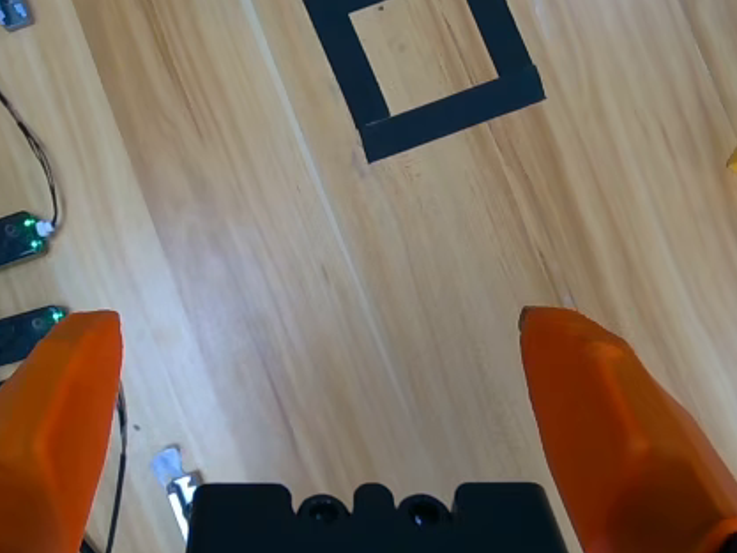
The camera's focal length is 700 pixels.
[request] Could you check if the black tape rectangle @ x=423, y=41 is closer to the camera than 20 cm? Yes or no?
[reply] no
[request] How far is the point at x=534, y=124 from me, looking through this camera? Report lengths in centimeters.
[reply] 38.5 cm
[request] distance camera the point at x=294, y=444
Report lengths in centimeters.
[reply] 36.0 cm
